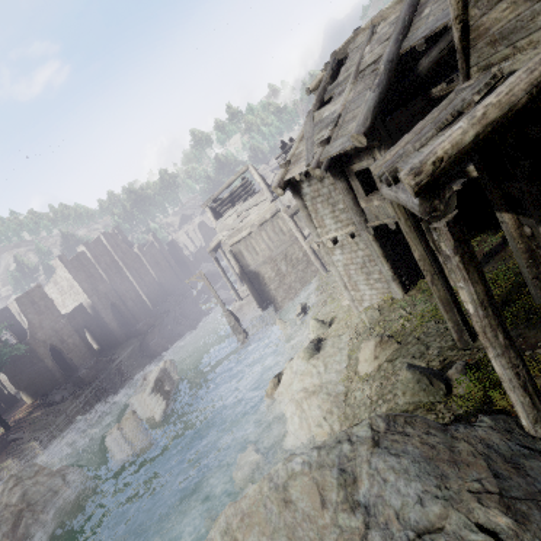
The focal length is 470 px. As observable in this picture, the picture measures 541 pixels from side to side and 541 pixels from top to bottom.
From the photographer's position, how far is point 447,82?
594 inches

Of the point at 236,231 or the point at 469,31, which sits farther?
the point at 236,231

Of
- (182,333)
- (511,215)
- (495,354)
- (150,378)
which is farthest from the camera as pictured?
(182,333)

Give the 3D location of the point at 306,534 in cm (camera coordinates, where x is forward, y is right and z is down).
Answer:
(685, 51, 398)

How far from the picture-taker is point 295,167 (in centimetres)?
1825

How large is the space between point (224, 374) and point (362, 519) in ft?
73.4

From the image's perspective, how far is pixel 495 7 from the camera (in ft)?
25.0

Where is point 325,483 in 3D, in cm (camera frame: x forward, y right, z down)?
(742, 84, 343)

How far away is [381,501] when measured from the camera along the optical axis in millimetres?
6840

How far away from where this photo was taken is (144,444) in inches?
992

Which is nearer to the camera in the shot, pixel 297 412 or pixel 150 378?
pixel 297 412

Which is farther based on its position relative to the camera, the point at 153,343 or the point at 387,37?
the point at 153,343

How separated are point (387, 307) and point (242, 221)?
18459 millimetres

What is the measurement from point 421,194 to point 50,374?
45.2m

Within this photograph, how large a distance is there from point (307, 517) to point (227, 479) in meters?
10.6

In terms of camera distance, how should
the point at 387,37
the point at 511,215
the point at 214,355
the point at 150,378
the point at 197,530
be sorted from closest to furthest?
the point at 511,215 → the point at 197,530 → the point at 387,37 → the point at 150,378 → the point at 214,355

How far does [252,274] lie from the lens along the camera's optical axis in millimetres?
34816

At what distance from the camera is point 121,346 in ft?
174

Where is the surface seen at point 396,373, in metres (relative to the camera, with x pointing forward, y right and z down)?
(13.35, 3.40, 2.90)

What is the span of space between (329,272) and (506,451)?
2506cm

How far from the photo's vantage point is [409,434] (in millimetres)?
8216

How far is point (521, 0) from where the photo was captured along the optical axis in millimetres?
6907

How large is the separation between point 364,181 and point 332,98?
5.27 m
